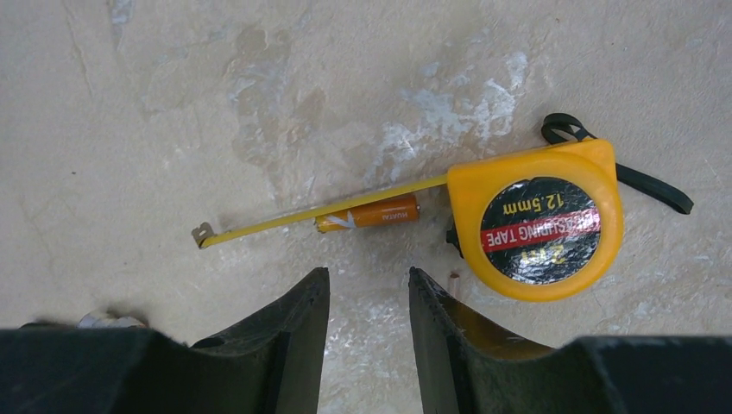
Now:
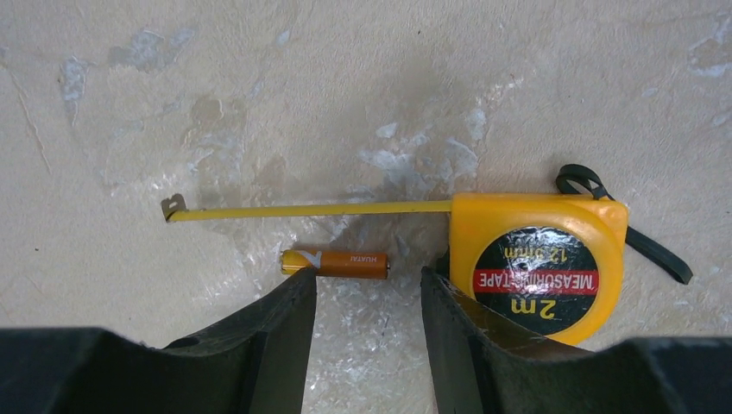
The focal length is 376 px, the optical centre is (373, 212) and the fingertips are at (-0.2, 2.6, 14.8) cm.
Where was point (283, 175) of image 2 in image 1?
[322, 109]
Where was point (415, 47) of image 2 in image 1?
out of view
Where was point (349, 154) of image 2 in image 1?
[389, 92]
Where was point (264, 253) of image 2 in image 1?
[296, 186]
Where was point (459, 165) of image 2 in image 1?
[496, 107]
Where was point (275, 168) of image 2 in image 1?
[315, 102]
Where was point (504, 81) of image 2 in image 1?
[549, 25]
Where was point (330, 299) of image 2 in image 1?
[357, 237]
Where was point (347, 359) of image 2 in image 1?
[368, 296]
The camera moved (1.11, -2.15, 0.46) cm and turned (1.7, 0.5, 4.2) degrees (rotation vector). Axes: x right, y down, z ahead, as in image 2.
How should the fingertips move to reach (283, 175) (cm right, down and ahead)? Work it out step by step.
Match in image 1: (322, 109)
Lens distortion: small
Without the rotation = (322, 109) rotated by (-1.7, -0.5, -4.2) degrees = (312, 125)
Parallax in y = 125 - 175 = -50 px
Pixels from centre = 125 - 212 = -87 px
Depth = (focal length * move down - pixels from centre * move ahead) / parallax = (376 * (-2.15) - (-87) * 0.46) / (-50) = (-808.4 - (-40.02)) / (-50) = -768.38 / (-50) = 15.4 cm
Right of the camera = (x - centre x) * depth / focal length = (283 - 373) * 15.4 / 376 = -3.7 cm
Down from the camera = (y - centre y) * depth / focal length = (175 - 212) * 15.4 / 376 = -1.5 cm
Offset = (right, down, depth) - fingertips = (-3.7, -1.5, 15.4) - (-0.2, 2.6, 14.8) = (-3.5, -4.1, 0.6) cm
Between the fingers? no
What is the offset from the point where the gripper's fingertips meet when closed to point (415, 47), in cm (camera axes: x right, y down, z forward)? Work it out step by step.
Match in image 1: out of view, so can't triangulate
Estimated depth ≈ 13.4 cm
Right of the camera = (x - centre x) * depth / focal length = (415 - 373) * 13.4 / 376 = 1.5 cm
Down from the camera = (y - centre y) * depth / focal length = (47 - 212) * 13.4 / 376 = -5.9 cm
Offset = (right, down, depth) - fingertips = (1.5, -5.9, 13.4) - (-0.2, 2.6, 14.8) = (1.7, -8.5, -1.4) cm
Between the fingers? no
